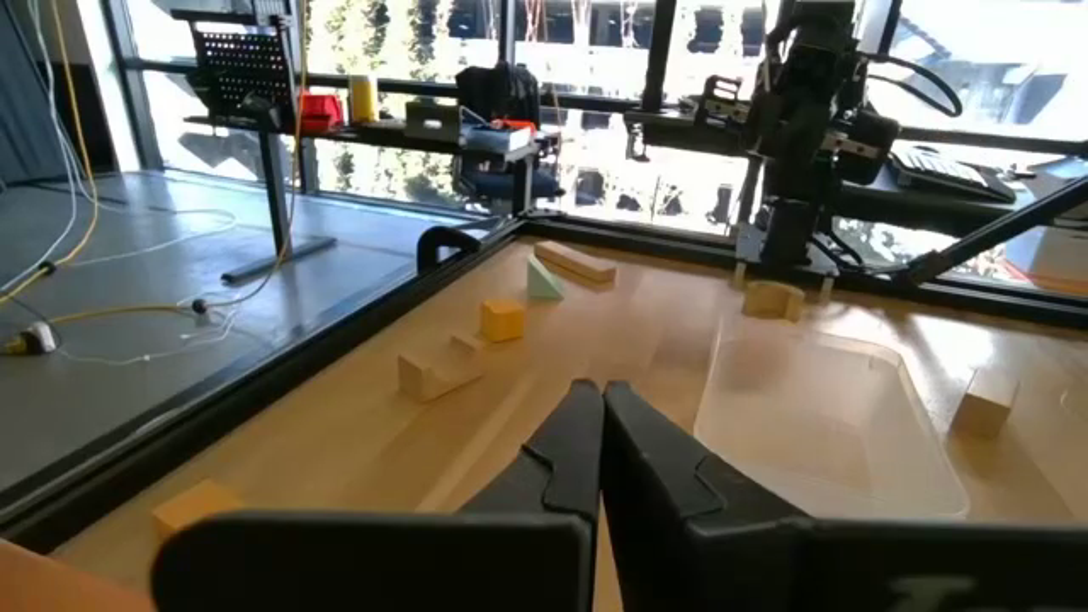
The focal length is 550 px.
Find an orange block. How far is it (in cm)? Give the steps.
Location: (500, 311)
Edges: (481, 320), (524, 320)
Apparent span = 524 - 481 = 43 px
True span ≈ 4.0 cm
Distance from the camera = focal length · true span / apparent span = 550 · 4.0 / 43 = 51.2 cm
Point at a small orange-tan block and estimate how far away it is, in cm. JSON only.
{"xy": [988, 400], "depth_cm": 42.2}
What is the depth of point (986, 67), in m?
2.502
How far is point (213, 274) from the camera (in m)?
2.760
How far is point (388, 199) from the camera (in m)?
3.631
